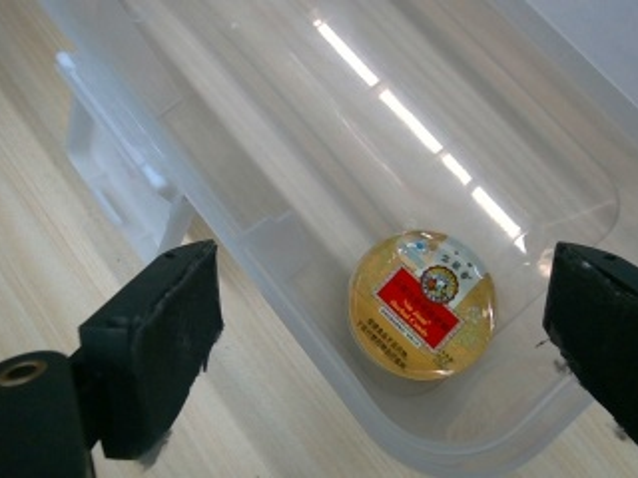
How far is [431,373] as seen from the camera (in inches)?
7.49

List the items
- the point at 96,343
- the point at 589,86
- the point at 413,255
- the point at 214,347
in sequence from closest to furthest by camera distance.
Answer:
1. the point at 96,343
2. the point at 413,255
3. the point at 214,347
4. the point at 589,86

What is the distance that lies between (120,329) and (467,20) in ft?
0.897

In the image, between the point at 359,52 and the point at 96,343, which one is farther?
the point at 359,52

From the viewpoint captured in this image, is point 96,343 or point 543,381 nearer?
point 96,343

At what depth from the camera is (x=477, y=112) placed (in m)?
0.246

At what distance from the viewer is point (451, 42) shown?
257mm

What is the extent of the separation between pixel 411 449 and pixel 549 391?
0.075 m

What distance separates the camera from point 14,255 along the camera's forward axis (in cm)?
24.0

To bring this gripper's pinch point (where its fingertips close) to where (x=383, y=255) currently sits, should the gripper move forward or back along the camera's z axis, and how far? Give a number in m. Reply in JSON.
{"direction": "forward", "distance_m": 0.091}

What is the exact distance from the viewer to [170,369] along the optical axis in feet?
0.244

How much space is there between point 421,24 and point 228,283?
0.192 meters

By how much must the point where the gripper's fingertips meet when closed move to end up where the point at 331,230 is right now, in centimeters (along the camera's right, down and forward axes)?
(-0.8, -1.1, 12.3)

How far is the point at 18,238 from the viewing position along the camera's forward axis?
24.2cm

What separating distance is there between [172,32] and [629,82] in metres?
0.277

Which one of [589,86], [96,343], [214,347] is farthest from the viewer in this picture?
[589,86]

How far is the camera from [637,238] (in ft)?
0.742

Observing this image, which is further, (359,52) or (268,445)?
(359,52)

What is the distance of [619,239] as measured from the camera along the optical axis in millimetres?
226

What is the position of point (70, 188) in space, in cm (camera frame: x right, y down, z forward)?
(-13.7, -2.8, 24.7)

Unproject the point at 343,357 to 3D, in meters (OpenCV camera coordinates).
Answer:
(0.013, 0.060, 0.220)

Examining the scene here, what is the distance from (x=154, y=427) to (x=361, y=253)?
0.170 metres

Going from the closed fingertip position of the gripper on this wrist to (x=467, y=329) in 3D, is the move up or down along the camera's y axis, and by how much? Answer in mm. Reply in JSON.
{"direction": "down", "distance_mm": 35}

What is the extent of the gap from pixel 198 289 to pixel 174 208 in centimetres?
7.3

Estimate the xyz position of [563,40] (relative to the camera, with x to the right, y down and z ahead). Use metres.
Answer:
(0.150, -0.122, 0.255)

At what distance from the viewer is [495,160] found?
0.239m

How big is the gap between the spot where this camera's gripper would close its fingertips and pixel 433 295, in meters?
0.095
